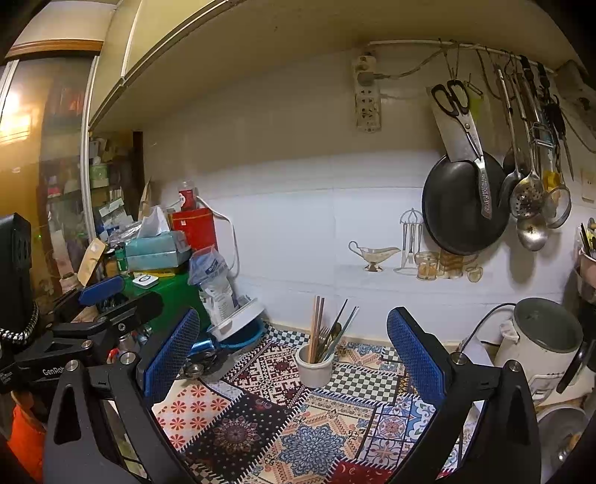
Range to the point at column 423, row 187? -> 46 cm
Range to the point at column 160, row 208? -> 63 cm
Range to the point at column 313, row 229? -> 61 cm
